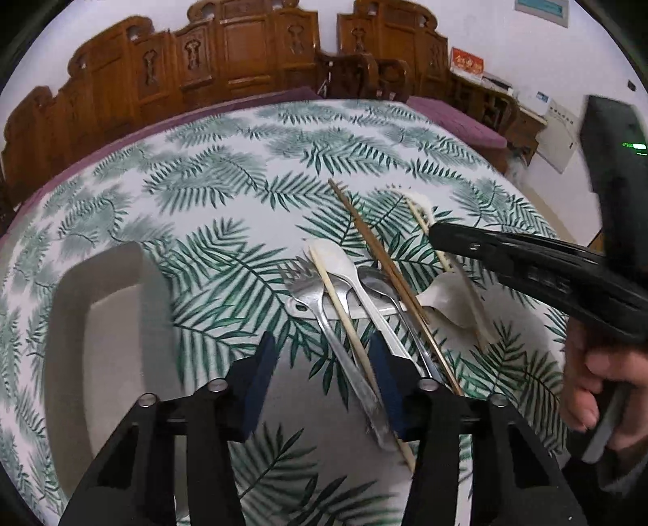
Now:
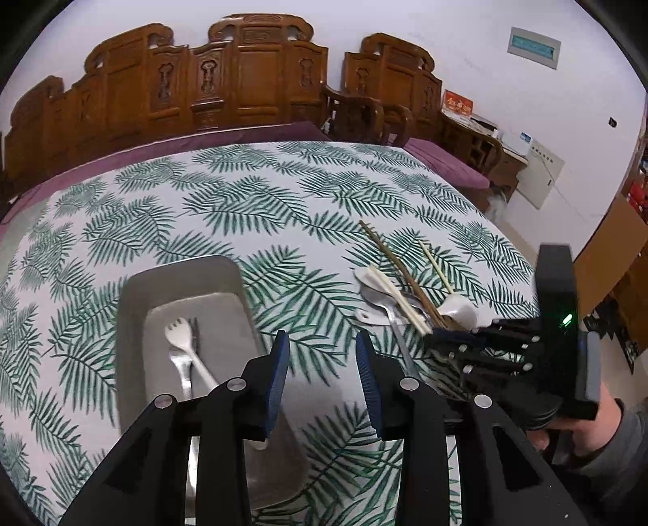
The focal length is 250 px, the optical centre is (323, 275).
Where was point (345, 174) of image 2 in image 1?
[324, 132]
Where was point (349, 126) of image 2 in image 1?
[344, 85]
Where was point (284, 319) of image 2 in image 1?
[208, 310]
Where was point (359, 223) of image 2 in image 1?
[328, 182]
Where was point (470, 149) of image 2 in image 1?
[484, 107]
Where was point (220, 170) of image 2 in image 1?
[187, 145]
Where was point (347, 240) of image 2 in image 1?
[308, 204]
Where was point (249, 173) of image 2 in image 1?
[213, 144]
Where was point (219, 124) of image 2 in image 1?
[210, 101]
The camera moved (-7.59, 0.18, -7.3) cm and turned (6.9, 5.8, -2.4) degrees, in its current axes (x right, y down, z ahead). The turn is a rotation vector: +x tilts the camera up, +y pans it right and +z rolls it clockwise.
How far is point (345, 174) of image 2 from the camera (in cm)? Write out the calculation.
Match in image 1: (324, 132)
Lens distortion: too large to triangulate
Depth ≈ 49.6 cm
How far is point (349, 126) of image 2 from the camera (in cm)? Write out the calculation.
Match in image 1: (344, 85)
Lens distortion: too large to triangulate
Depth ≈ 86.1 cm
